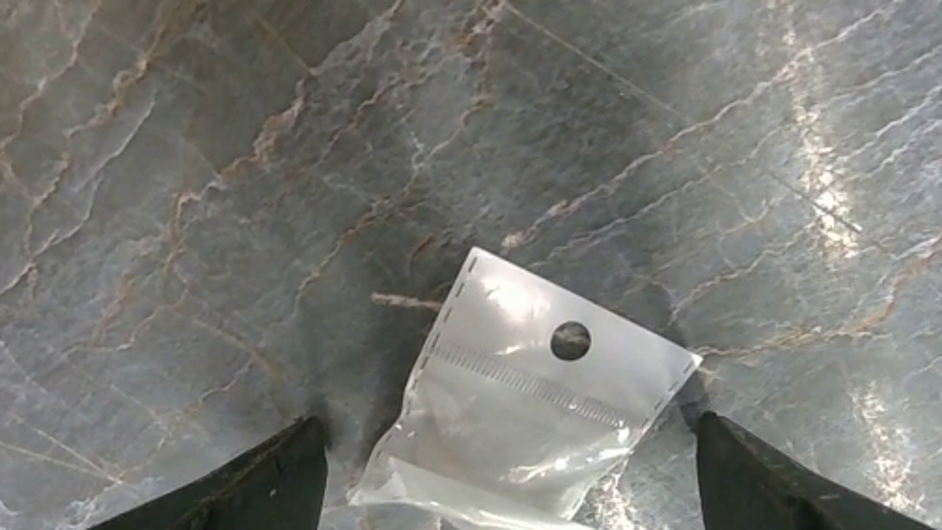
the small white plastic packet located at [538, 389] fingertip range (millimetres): 13
